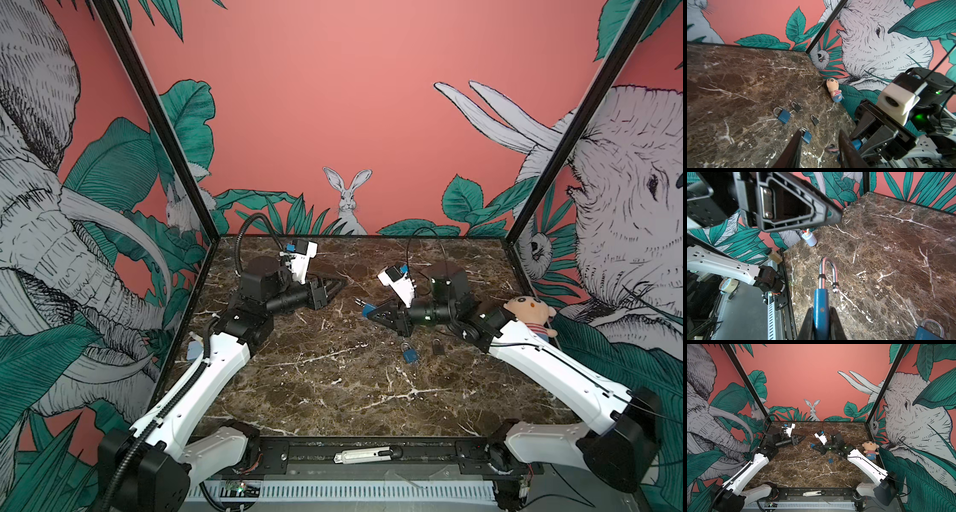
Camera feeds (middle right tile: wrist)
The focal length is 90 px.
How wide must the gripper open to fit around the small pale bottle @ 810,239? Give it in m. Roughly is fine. About 0.06 m, judging by the image.
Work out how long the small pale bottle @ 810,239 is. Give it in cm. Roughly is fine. I'd put the small pale bottle @ 810,239 at 9 cm.
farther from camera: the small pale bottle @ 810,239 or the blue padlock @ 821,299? My answer is the small pale bottle.
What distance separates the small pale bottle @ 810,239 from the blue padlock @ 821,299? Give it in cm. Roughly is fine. About 48 cm, straight-line.
